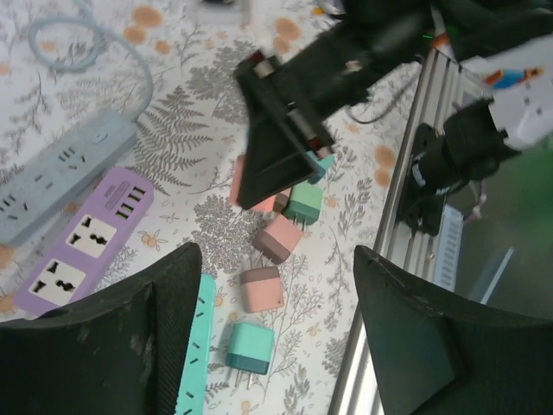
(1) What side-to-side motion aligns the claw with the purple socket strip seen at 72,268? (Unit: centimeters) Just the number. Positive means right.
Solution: -18.7
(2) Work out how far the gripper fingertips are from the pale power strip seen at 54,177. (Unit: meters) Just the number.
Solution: 0.289
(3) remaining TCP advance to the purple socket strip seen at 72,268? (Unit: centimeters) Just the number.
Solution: 7.2
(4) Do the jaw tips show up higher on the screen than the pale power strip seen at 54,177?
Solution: no
